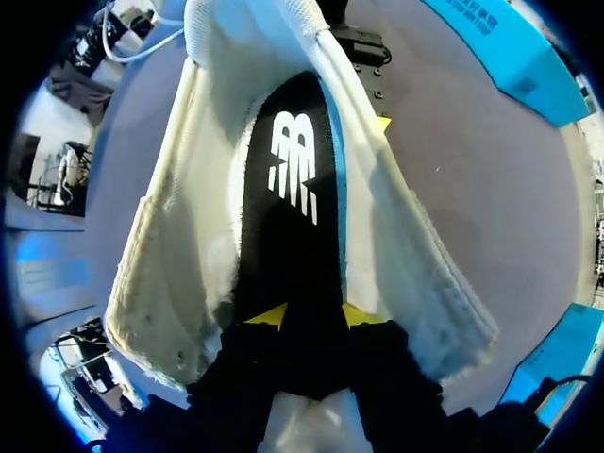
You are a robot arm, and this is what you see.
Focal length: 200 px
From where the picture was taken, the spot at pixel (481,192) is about 12.9 cm away.
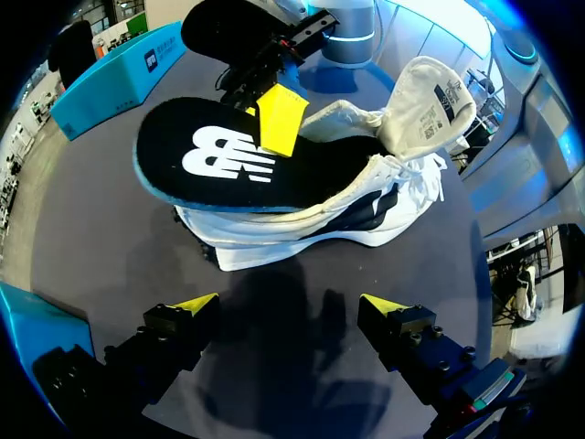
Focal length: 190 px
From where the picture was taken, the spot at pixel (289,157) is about 10.9 cm away.
